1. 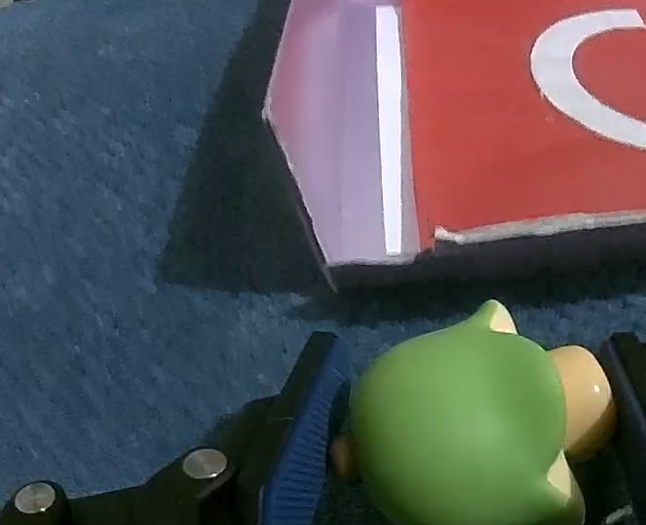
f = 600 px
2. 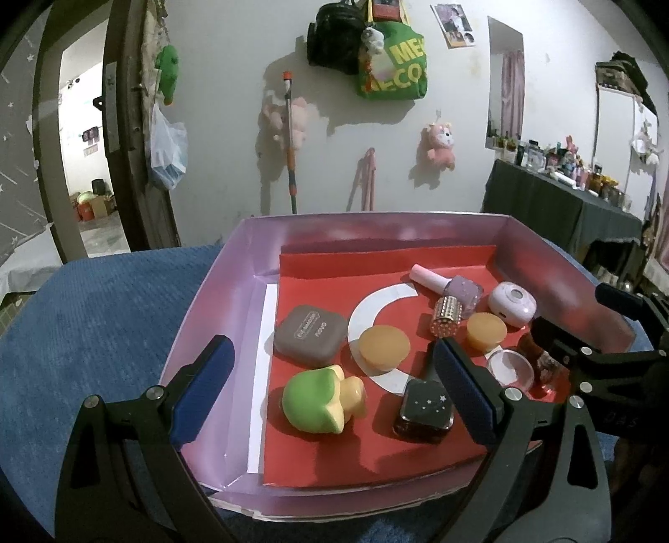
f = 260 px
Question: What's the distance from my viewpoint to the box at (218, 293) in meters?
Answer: 0.171 m

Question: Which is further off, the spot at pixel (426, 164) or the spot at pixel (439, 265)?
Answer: the spot at pixel (426, 164)

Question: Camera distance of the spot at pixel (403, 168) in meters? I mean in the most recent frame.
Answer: 1.230 m

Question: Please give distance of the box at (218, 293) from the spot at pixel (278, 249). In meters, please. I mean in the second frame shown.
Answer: 0.100 m

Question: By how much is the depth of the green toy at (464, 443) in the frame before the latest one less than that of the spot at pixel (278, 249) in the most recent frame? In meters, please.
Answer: 0.171 m

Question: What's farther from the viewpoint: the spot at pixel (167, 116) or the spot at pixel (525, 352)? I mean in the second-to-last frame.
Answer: the spot at pixel (167, 116)

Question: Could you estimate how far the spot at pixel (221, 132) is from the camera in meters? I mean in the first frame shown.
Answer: 0.255 m

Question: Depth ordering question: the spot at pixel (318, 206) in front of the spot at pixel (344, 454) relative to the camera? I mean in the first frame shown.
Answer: no

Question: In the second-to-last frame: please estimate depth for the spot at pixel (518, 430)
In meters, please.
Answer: 0.088 m

